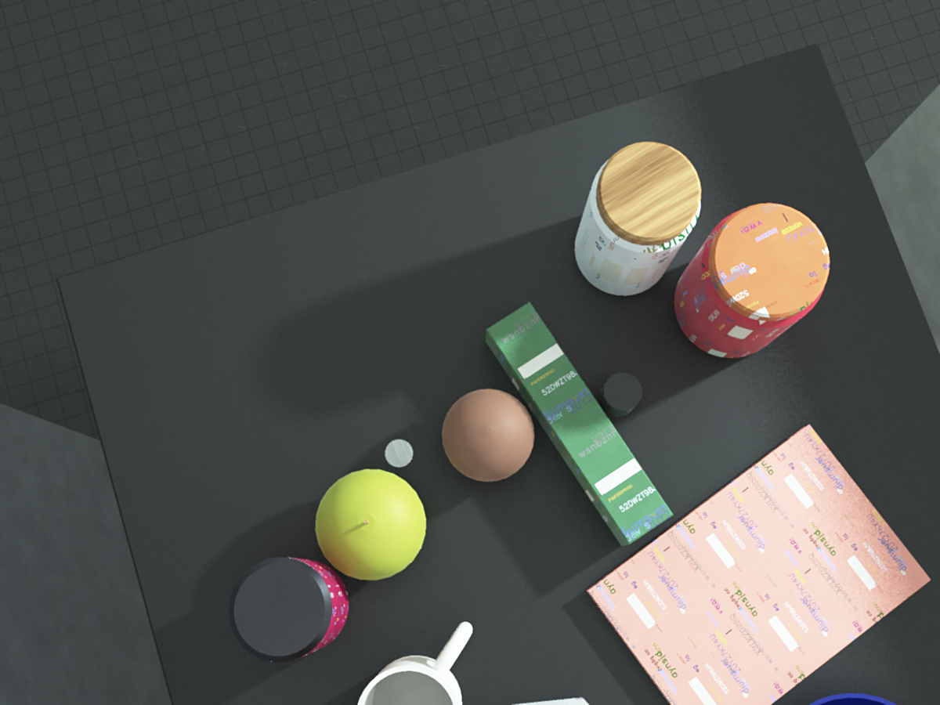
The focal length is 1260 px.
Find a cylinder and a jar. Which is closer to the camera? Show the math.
Cylinder: pixel (620, 394), depth ≈ 91.4 cm
Jar: pixel (751, 280), depth ≈ 82.2 cm
Comparison: 82.2 < 91.4
Closer to the camera: jar
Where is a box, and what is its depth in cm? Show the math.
Location: (576, 425)
Edge pixels: (505, 317), (648, 531)
Span in the image = √((648 − 505)² + (531 − 317)²) = 257 px
Actual span ≈ 18.2 cm
Distance = focal length × actual span ÷ span in the image = 1260 × 18.2 ÷ 257 = 89.2 cm
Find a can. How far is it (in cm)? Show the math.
Location: (287, 608)
Edge pixels: (288, 558), (288, 660)
Span in the image = 660 − 558 = 102 px
Actual span ≈ 6.4 cm
Distance = focal length × actual span ÷ span in the image = 1260 × 6.4 ÷ 102 = 79.1 cm
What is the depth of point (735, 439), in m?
0.94
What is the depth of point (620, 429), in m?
0.95
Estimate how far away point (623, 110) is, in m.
0.99
